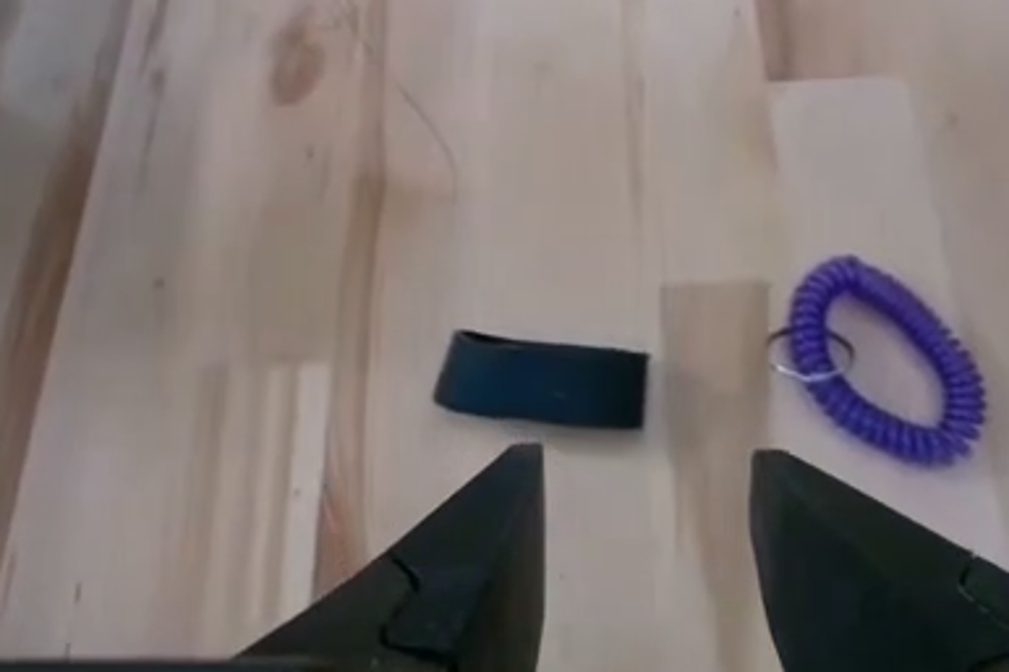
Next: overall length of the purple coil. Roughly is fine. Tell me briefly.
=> I'd say 0.06 m.
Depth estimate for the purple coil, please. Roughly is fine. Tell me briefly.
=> 0.21 m.
